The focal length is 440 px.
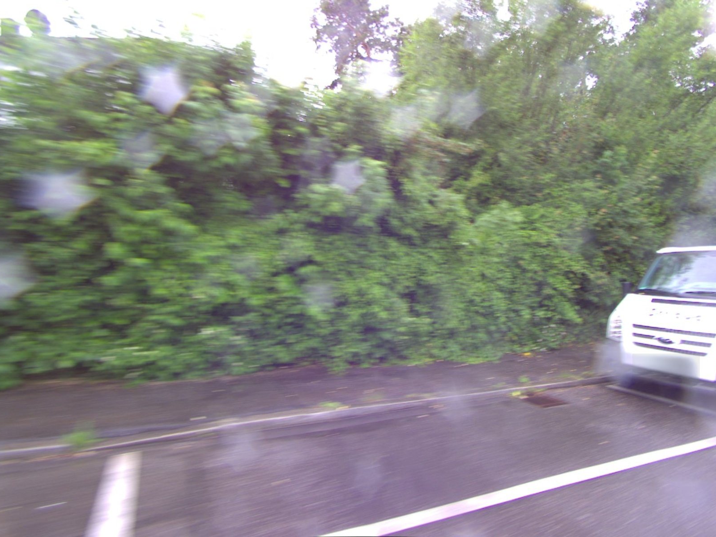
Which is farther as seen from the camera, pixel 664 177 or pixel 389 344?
pixel 664 177

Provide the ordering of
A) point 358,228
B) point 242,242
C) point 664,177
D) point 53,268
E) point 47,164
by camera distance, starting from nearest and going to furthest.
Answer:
point 47,164 < point 53,268 < point 242,242 < point 358,228 < point 664,177

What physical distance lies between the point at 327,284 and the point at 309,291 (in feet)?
0.86

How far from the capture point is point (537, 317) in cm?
825

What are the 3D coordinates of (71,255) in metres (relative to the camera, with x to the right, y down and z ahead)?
(-3.34, -0.15, 5.21)

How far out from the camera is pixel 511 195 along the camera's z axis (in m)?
9.65

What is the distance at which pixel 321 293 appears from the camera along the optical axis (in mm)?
6317

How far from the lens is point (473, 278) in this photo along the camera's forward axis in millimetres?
7698

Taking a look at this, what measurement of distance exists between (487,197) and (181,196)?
649cm

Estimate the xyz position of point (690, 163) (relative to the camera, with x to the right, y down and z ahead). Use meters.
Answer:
(6.70, -2.04, 8.76)

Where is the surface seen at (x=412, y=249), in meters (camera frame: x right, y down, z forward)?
(0.90, -0.31, 7.25)

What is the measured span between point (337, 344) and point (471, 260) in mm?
2915

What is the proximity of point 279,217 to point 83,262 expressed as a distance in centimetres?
241

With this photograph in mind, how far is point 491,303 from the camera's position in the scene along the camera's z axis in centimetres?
769

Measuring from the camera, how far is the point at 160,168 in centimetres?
547

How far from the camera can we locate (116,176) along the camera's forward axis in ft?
17.0

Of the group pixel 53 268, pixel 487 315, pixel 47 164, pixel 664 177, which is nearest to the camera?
pixel 47 164

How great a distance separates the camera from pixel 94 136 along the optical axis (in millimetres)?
5159

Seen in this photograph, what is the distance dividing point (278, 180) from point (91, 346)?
3198 mm

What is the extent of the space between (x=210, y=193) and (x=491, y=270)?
503 cm

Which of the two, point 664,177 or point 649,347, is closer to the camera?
point 649,347

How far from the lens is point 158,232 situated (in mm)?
5284

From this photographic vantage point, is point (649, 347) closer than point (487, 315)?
Yes
